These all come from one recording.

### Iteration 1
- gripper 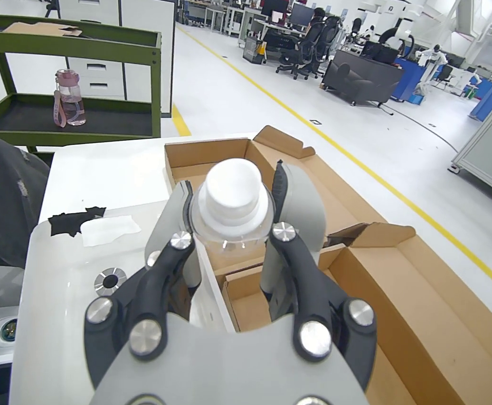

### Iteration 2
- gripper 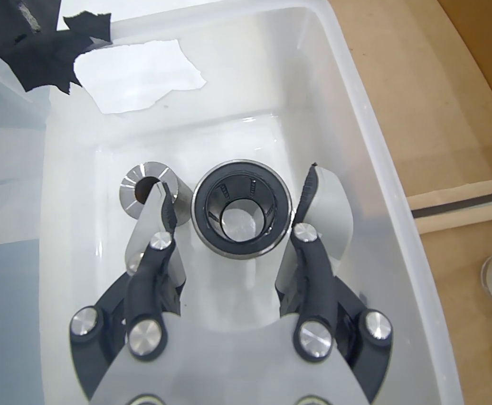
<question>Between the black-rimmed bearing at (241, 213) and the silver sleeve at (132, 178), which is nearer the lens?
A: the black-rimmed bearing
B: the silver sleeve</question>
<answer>B: the silver sleeve</answer>
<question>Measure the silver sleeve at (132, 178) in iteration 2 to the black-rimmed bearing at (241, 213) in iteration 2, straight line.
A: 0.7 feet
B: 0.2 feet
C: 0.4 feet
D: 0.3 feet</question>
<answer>D: 0.3 feet</answer>
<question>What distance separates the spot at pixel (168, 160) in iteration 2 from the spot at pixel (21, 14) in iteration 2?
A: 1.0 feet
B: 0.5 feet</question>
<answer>A: 1.0 feet</answer>
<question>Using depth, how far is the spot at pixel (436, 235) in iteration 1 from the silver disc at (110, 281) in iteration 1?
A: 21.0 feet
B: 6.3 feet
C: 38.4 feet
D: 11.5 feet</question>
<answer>B: 6.3 feet</answer>
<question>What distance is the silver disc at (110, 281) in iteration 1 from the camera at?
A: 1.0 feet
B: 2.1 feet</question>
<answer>A: 1.0 feet</answer>
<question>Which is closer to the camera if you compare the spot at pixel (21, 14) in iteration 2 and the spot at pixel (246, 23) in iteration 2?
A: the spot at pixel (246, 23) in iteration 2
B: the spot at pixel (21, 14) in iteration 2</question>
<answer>A: the spot at pixel (246, 23) in iteration 2</answer>
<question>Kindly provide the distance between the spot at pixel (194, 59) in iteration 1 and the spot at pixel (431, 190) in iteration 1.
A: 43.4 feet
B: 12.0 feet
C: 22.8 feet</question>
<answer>B: 12.0 feet</answer>
